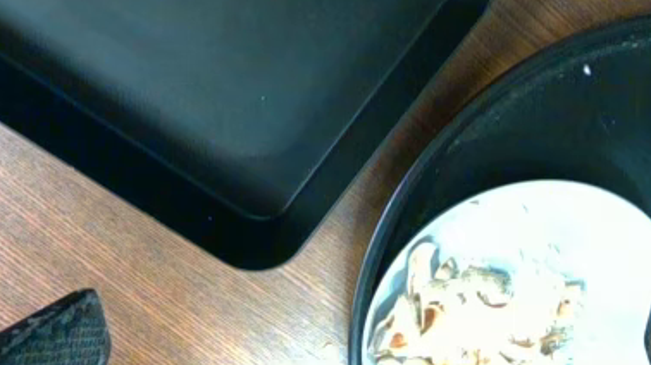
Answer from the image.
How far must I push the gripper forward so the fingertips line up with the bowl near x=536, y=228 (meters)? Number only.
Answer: 0.182
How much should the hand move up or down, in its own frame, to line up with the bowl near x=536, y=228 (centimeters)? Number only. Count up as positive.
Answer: -11.8
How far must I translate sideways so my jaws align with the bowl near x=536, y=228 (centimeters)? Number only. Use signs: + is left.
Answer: -8.5
